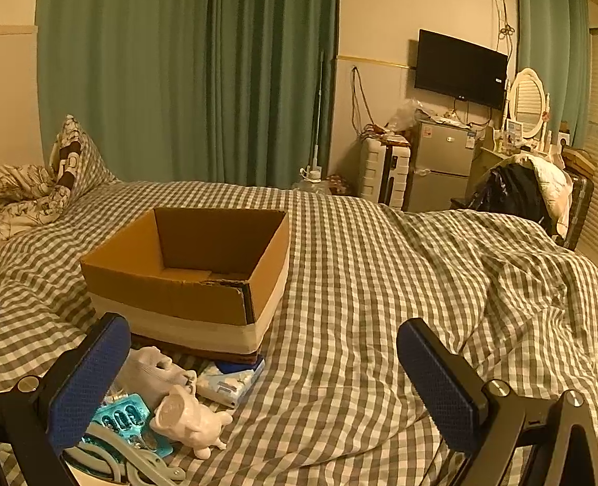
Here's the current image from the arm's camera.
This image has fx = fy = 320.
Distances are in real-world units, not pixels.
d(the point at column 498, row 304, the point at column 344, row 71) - 80 inches
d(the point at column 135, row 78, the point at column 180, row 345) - 54 inches
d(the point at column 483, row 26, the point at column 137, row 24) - 91 inches
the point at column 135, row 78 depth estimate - 47 inches
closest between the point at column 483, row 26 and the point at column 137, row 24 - the point at column 137, row 24
